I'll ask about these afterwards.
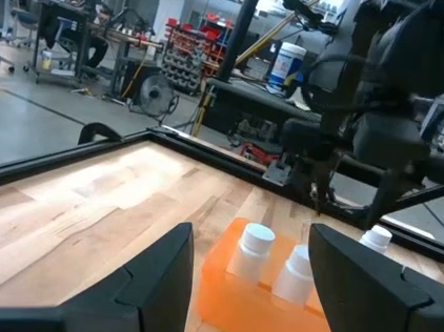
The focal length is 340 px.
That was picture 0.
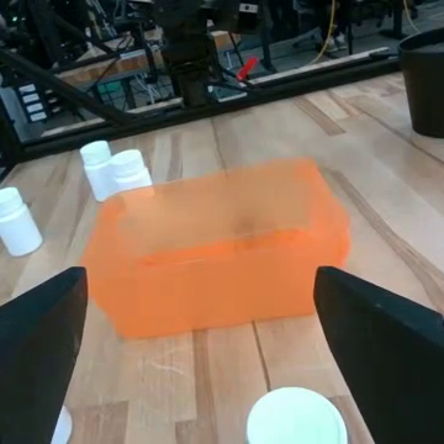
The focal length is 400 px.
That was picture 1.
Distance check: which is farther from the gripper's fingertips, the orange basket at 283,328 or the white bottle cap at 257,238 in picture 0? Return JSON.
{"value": "white bottle cap"}
